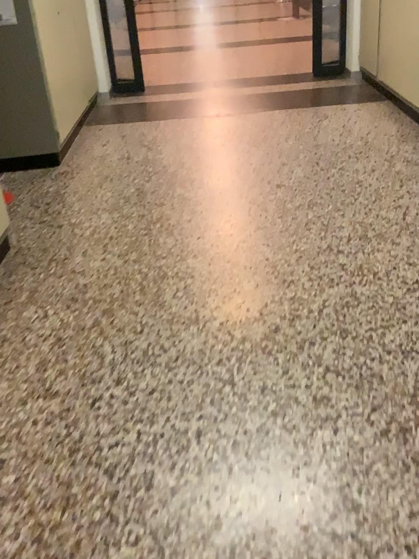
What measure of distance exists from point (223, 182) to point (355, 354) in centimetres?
192

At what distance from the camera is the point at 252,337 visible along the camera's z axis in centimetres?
236

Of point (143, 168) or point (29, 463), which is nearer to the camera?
point (29, 463)

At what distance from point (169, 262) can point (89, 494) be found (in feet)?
4.57

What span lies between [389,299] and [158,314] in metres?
0.96

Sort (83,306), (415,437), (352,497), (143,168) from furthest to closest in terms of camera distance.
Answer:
(143,168) → (83,306) → (415,437) → (352,497)

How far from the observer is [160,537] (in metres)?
1.61

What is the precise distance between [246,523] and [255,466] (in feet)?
0.65

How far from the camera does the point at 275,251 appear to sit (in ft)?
9.72

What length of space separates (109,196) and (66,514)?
240cm

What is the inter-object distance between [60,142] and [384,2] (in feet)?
9.27

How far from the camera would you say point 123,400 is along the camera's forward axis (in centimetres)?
209

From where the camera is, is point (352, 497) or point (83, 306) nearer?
point (352, 497)

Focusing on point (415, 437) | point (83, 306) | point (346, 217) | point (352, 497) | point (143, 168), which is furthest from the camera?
point (143, 168)

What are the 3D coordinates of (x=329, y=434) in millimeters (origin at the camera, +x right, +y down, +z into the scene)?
(367, 473, 1878)

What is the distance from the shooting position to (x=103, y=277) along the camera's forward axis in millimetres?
2871

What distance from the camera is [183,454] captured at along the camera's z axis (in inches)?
73.0

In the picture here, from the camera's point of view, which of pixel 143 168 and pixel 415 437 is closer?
pixel 415 437

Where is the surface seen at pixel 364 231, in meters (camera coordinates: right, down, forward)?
(0.79, -0.24, 3.07)

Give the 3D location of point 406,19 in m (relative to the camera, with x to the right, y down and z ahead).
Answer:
(1.45, -1.90, 4.35)

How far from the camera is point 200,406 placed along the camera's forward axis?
204 centimetres

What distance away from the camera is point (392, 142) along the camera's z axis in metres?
4.30

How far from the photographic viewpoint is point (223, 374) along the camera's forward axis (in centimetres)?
217
